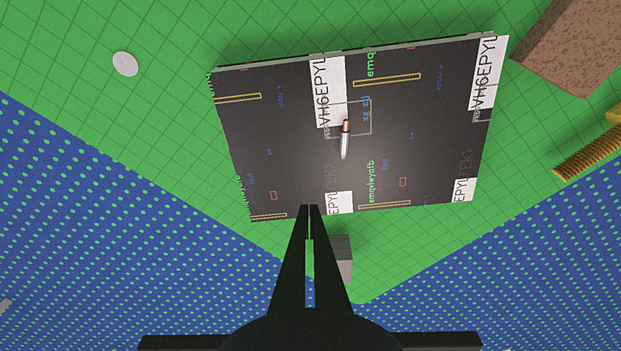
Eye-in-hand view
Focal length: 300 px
Q1. What's the approach distance from the fingertips to the book (cm)?
A1. Approximately 11.4 cm.

Q2. What's the approach distance from the fingertips to the coin (cm)?
A2. Approximately 13.5 cm.

Q3. What's the approach distance from the fingertips to the plug (cm)?
A3. Approximately 10.4 cm.

Q4. What's the approach distance from the fingertips to the box at (573, 44) (cm)?
A4. Approximately 11.6 cm.

Q5. What's the approach distance from the fingertips to the point at (56, 57) (cm)?
A5. Approximately 13.7 cm.

Q6. What's the approach distance from the fingertips to the bolt (cm)?
A6. Approximately 11.4 cm.

Q7. Is the arm lined up on the book, give or take 3.9 cm?
A7. Nope.

